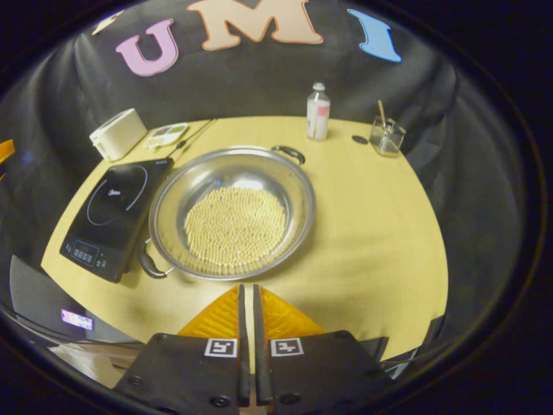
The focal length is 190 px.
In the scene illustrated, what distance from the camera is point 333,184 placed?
39.2cm

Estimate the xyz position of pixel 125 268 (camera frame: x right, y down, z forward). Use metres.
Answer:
(-0.291, 0.139, 0.253)

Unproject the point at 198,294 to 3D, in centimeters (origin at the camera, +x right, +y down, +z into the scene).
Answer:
(-12.0, 16.0, 24.7)

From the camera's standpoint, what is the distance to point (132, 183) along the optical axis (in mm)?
342

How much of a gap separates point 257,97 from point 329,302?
26.63 inches

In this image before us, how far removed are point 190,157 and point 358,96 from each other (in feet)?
1.98

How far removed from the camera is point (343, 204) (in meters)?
0.36

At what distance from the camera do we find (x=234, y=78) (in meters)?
0.46

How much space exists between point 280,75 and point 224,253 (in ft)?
1.96

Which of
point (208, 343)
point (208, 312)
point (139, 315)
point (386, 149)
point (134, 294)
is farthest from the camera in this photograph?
point (386, 149)

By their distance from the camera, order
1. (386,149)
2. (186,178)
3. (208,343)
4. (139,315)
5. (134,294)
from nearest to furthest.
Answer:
(208,343), (139,315), (134,294), (186,178), (386,149)

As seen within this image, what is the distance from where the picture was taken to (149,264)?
0.668ft

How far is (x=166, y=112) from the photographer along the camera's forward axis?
564 mm

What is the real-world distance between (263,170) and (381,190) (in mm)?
277

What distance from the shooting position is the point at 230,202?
0.36 metres

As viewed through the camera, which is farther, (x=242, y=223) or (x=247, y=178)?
(x=247, y=178)

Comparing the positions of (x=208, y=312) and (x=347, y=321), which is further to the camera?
(x=347, y=321)

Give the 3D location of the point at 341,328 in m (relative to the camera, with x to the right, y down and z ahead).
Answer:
(0.110, 0.205, 0.212)

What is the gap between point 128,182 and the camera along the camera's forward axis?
13.59 inches

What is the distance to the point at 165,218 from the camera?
0.950 feet

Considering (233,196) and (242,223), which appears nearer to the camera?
(242,223)

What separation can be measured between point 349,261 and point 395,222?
0.495 ft

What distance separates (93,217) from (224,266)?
0.36 metres
